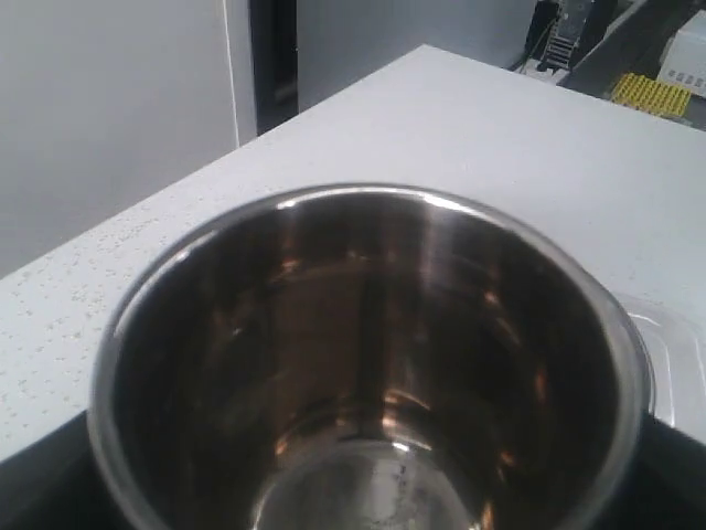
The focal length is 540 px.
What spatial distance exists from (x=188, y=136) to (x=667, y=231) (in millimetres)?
809

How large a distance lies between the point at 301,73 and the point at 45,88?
439 mm

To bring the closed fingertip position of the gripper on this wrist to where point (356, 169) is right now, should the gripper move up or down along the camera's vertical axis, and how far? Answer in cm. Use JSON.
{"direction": "up", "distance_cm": 9.9}

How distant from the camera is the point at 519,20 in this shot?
1735 mm

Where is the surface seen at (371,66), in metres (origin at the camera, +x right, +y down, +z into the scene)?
(0.042, -0.370, 1.158)

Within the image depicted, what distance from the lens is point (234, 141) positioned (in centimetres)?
110.8

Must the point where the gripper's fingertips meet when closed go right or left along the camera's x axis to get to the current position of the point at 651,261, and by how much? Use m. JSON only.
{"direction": "right", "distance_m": 0.239}

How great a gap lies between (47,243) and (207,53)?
16.21 inches

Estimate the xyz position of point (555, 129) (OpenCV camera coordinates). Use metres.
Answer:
(0.222, -0.121, 0.595)

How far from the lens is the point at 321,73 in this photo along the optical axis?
1.06 m

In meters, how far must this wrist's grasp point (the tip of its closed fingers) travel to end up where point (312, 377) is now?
0.01

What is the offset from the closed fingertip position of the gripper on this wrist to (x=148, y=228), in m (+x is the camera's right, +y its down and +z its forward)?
(-0.161, -0.042, 0.309)

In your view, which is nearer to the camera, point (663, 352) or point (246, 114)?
point (663, 352)

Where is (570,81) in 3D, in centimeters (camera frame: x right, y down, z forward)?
(76.6, -55.7, 191.3)

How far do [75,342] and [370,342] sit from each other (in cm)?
28.4

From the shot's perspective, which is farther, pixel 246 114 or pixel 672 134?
pixel 246 114

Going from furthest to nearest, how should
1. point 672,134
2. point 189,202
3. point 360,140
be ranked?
point 672,134
point 360,140
point 189,202

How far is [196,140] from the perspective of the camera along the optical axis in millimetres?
1028

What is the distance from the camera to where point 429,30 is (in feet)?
4.24

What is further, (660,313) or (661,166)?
(661,166)

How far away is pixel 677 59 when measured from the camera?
2.07 metres

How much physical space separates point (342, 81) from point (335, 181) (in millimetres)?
674

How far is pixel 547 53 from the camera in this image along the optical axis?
2.10 metres

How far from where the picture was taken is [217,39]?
3.125ft

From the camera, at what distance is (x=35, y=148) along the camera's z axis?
791 millimetres

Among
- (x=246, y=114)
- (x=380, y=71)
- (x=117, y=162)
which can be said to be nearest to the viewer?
(x=380, y=71)

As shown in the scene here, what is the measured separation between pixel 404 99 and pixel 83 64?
48.4 cm
